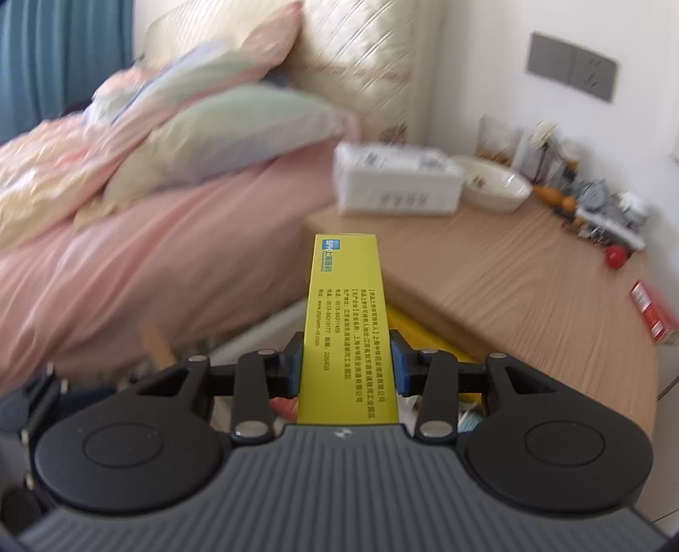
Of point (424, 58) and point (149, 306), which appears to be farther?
point (424, 58)

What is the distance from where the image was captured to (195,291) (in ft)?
1.127

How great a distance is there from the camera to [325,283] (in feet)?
0.479

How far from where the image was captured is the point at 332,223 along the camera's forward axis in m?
0.326

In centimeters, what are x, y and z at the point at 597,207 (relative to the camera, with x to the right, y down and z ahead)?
(41.1, -9.1, 38.5)

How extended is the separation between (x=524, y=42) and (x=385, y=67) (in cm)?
27.9

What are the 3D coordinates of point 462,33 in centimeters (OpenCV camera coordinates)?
(23.6, -45.9, 47.5)

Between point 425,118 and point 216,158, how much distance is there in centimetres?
43.4

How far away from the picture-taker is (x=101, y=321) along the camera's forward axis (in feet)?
0.852

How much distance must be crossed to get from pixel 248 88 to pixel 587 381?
22.94 inches

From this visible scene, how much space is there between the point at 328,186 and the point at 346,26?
348mm

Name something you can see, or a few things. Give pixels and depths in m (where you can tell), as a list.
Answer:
- red packet (652, 312)
- red ball (616, 256)
- white bowl (495, 187)
- white tissue pack (395, 181): 0.318 m
- yellow medicine box (346, 306): 0.134 m

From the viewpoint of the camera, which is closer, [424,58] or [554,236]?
[554,236]

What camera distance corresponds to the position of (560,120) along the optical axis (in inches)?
17.18

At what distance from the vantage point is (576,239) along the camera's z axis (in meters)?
0.350

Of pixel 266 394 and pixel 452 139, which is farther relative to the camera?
pixel 452 139

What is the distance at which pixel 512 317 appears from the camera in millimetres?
233

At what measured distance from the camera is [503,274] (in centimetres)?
27.7
